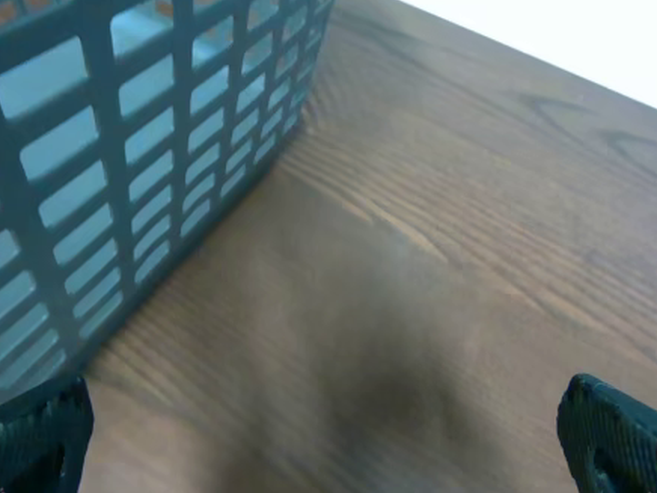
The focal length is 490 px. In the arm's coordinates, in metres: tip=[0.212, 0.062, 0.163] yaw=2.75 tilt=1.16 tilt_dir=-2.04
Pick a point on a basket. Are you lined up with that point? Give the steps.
Basket: at (71, 91)
Spot straight below the gripper: below the picture
Error right in the picture ≈ -0.070 m
Error up in the picture ≈ 0.078 m
Picture right, in the arm's axes = (cos(yaw), sin(yaw)) = (cos(2.75), sin(2.75)) = (-0.924, 0.382)
Picture up, in the arm's axes = (-sin(yaw), cos(yaw)) = (-0.382, -0.924)
Move = error right × picture right + error up × picture up = -0.070 × (-0.924, 0.382) + 0.078 × (-0.382, -0.924) = (0.035, -0.099) m
Target = tip + move = (0.212, 0.062) + (0.035, -0.099) = (0.247, -0.037) m
Distance to move = √(0.035² + (-0.099)²) = 0.105 m
Lined up (within 0.02 m)? 0.105 ≥ 0.02, so no
